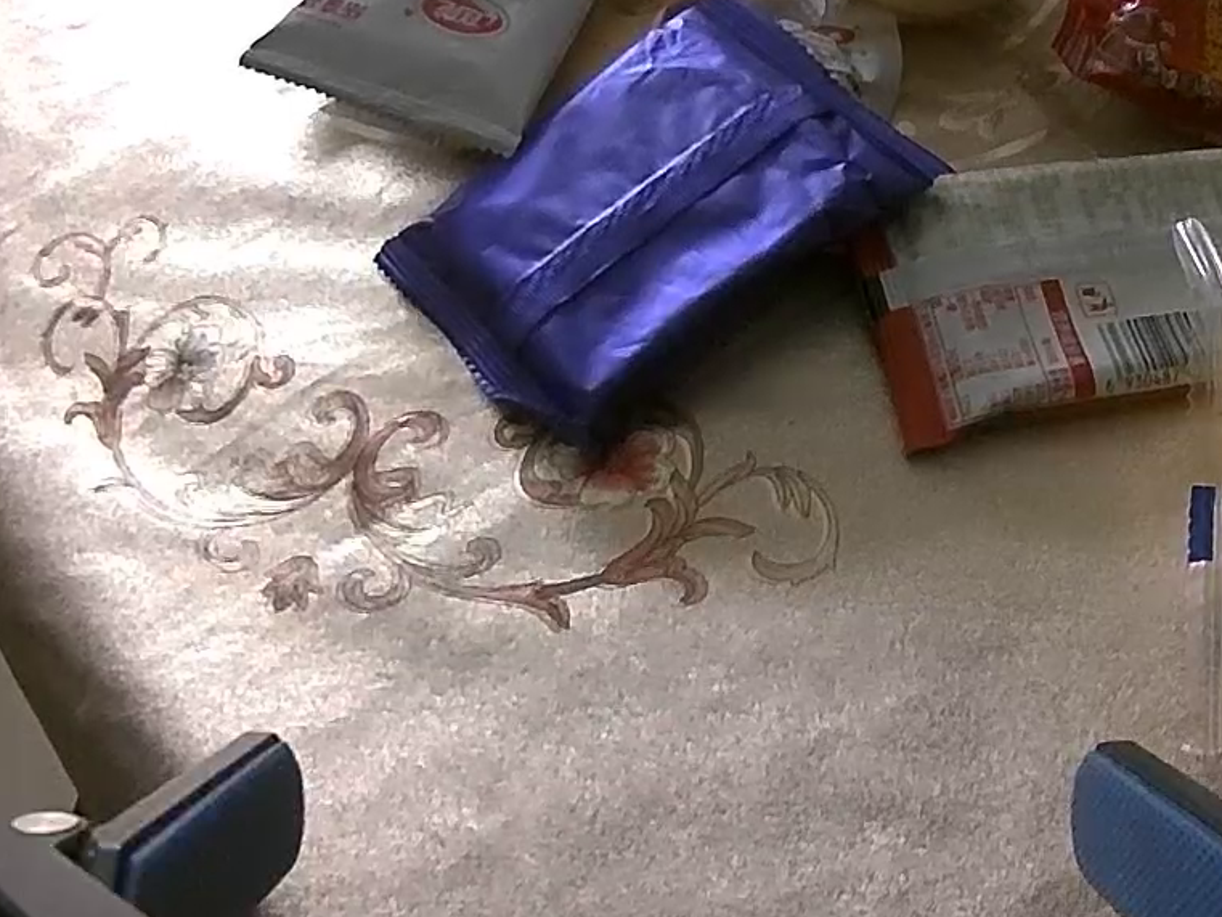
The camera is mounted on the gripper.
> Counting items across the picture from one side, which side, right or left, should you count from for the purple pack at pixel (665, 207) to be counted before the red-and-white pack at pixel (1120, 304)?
Left
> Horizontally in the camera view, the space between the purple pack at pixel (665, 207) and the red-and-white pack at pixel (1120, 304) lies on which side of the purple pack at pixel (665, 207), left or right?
Right
